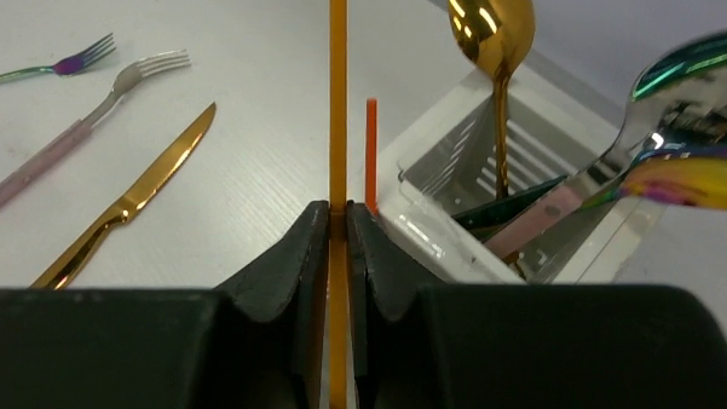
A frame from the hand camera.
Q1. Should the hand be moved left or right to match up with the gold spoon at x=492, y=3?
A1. right

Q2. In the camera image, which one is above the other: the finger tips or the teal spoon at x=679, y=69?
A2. the teal spoon at x=679, y=69

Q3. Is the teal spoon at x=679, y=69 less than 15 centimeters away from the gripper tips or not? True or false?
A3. true

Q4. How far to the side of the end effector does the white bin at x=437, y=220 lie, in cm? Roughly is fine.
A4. right 4 centimeters

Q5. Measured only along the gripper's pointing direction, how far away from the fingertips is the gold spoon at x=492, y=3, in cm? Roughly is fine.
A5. 12 centimeters

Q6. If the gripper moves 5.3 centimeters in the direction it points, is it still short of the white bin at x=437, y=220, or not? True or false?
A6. false

